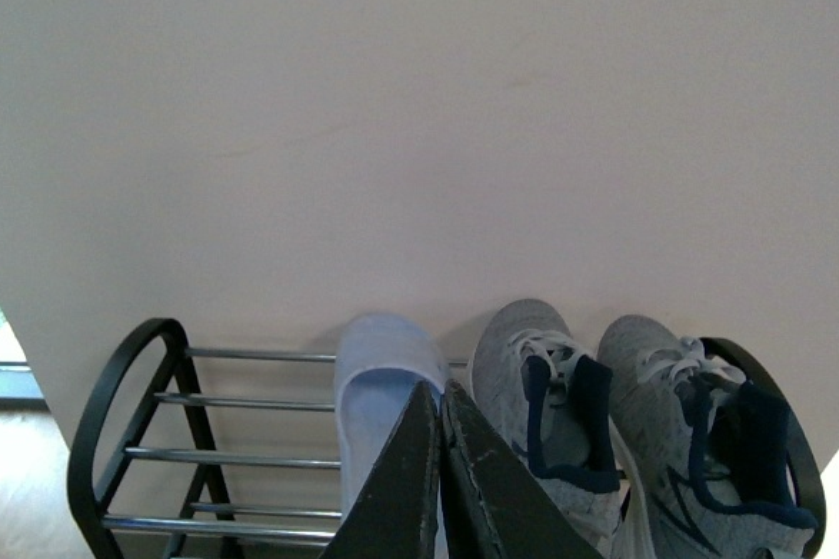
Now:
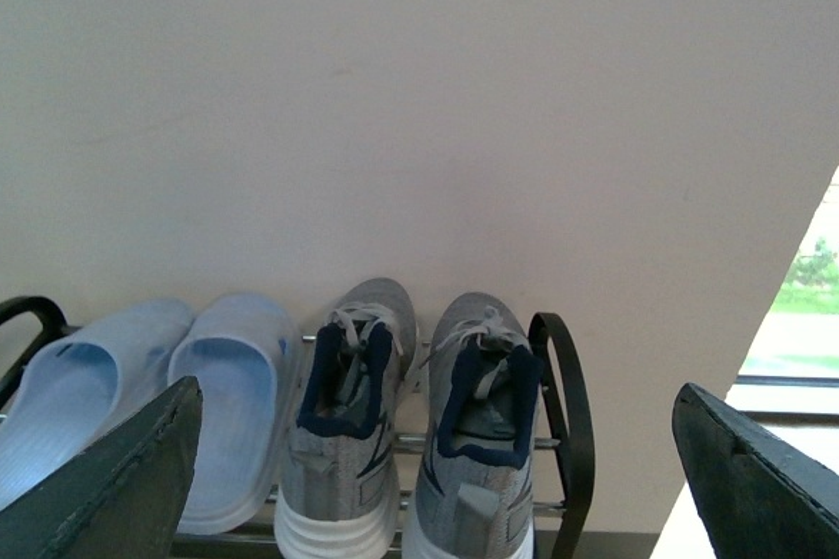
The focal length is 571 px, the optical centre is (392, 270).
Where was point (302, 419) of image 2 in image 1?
moved
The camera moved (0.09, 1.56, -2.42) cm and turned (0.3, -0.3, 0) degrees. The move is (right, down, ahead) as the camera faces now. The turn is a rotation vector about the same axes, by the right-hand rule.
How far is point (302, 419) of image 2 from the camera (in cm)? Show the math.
In image 1: it moved, so can't triangulate
Depth ≈ 33.5 cm
